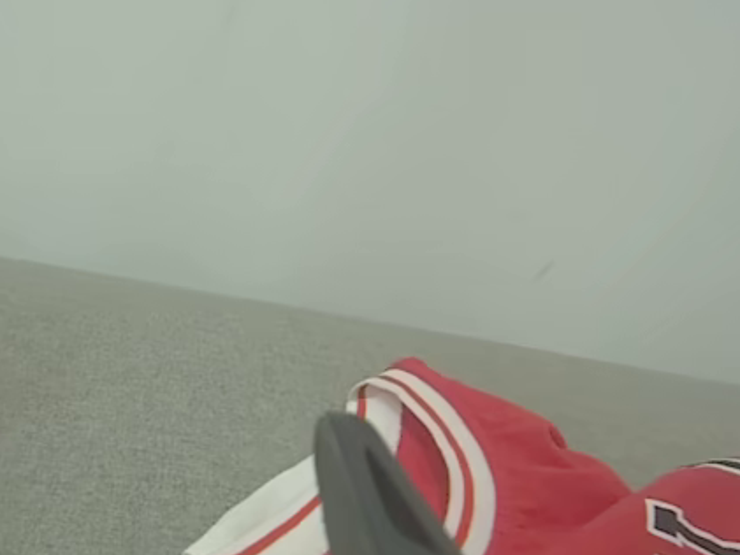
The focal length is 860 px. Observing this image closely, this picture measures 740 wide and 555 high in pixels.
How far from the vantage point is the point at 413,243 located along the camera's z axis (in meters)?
0.666

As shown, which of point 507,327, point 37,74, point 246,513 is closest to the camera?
point 246,513

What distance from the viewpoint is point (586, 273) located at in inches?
27.47

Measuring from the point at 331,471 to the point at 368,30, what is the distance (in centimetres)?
54.2

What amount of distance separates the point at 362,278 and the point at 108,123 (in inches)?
8.58

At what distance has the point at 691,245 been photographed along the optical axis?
70.5 cm

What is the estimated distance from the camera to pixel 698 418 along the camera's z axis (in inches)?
18.81

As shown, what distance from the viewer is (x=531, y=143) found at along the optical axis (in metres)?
0.658

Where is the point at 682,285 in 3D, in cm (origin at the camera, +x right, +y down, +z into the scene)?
(22.3, 1.0, 71.5)

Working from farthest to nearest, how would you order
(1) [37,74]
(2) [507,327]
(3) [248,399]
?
(2) [507,327] → (1) [37,74] → (3) [248,399]

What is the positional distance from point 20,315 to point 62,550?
0.167 meters

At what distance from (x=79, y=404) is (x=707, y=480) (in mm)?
216

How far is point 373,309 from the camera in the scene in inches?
26.68

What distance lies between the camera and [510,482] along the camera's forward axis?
312 millimetres

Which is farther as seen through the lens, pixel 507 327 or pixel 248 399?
pixel 507 327

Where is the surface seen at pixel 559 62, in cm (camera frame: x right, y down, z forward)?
(11.9, -13.8, 64.4)

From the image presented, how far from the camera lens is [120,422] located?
12.29 inches

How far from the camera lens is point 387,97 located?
24.77 inches

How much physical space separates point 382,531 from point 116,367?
0.281 meters

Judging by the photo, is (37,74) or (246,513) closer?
(246,513)

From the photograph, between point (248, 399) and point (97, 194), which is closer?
point (248, 399)

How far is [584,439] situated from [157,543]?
0.709 ft

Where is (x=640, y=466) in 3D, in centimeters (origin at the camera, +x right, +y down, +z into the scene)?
(11.3, 8.2, 39.6)
